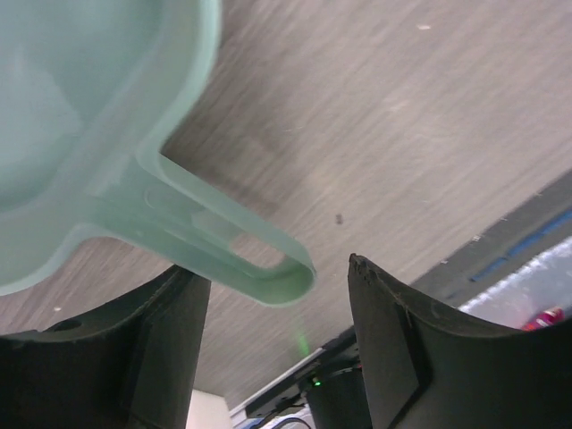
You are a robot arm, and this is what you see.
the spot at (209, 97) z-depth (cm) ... 12.0
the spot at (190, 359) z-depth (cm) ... 11.8
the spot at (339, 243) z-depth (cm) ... 20.7
